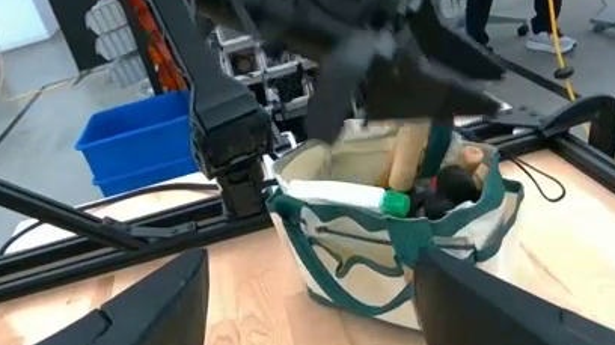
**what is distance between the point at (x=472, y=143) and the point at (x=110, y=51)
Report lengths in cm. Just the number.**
259.3

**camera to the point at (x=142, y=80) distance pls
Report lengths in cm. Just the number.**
268.6

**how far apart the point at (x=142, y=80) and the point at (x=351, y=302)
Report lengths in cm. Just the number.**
256.4

